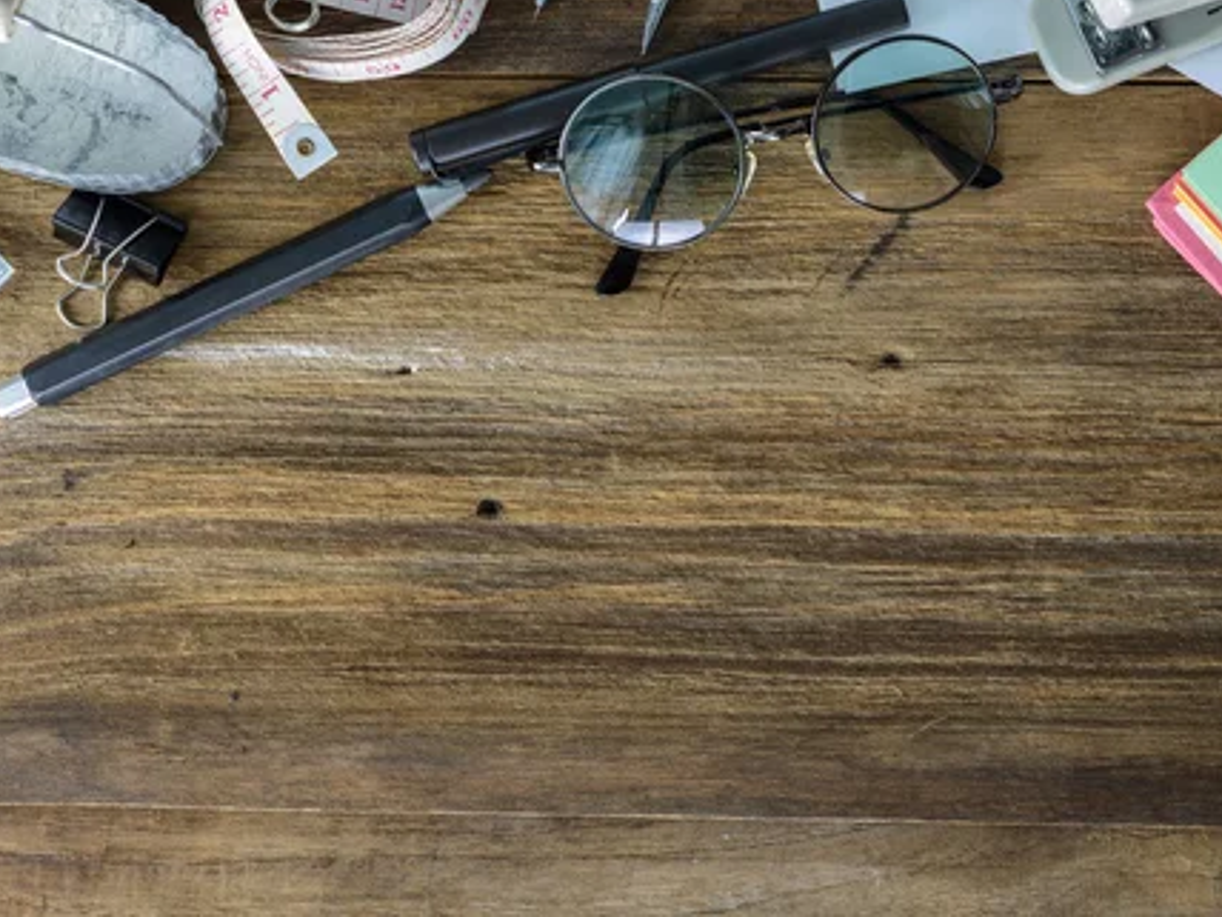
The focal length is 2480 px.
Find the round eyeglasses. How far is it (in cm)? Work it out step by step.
Pixel: (852, 129)
Opposite edges: (566, 175), (1017, 89)
Size in pixels = √((1017 - 566)² + (175 - 89)²) = 459 px
Real size ≈ 12.7 cm
Distance = focal length · real size / size in pixels = 2480 · 12.7 / 459 = 68.6 cm
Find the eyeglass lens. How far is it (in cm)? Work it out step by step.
Pixel: (906, 124)
Opposite edges: (820, 167), (986, 84)
Size in pixels = √((986 - 820)² + (167 - 84)²) = 186 px
Real size ≈ 5.2 cm
Distance = focal length · real size / size in pixels = 2480 · 5.2 / 186 = 69.3 cm
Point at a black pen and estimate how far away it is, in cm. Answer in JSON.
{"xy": [232, 295], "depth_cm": 67.9}
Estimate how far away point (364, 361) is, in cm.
69.0
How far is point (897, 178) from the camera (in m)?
0.690
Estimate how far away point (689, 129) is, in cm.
68.5
